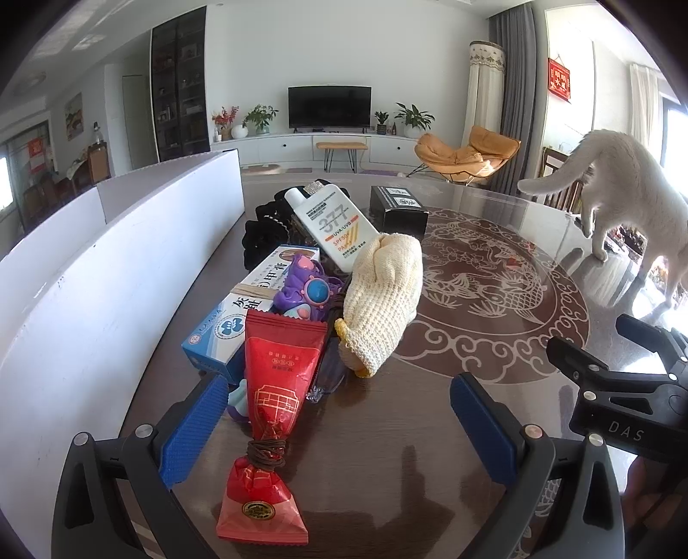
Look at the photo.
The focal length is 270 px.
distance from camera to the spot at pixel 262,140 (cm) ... 239.9
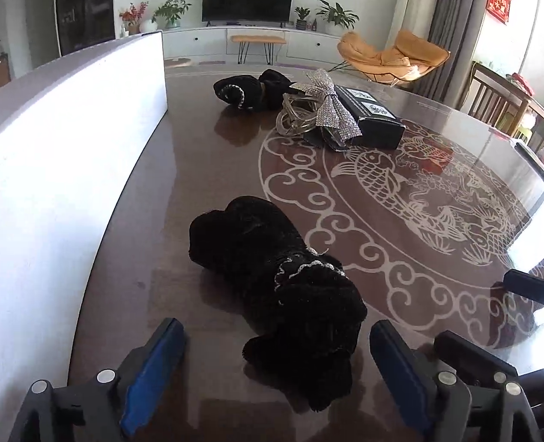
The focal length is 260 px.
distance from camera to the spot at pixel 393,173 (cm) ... 22.6
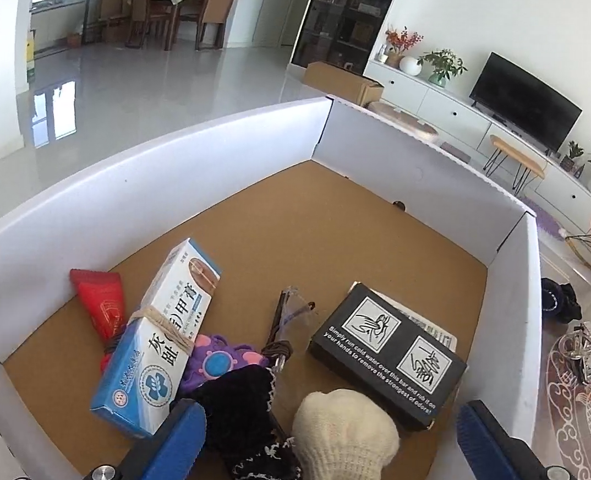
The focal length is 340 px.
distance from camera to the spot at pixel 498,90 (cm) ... 227.8
